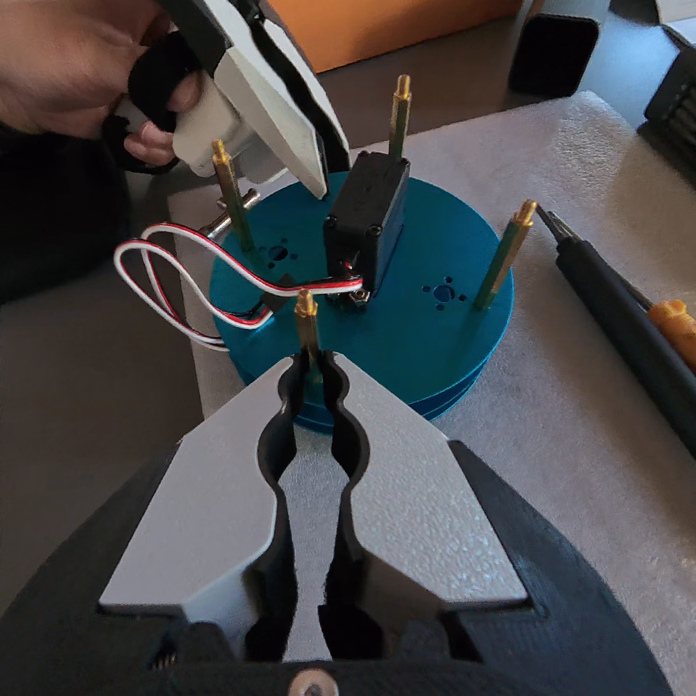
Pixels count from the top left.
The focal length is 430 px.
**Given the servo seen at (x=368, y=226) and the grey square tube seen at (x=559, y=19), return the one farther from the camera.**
the grey square tube

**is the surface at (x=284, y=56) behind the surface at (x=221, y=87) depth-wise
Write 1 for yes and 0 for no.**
1

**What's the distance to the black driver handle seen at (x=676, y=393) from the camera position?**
178mm

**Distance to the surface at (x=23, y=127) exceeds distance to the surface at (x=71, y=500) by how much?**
85mm

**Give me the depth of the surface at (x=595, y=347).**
206mm

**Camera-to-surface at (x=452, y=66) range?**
343mm

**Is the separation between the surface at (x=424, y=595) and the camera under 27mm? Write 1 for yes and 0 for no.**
0

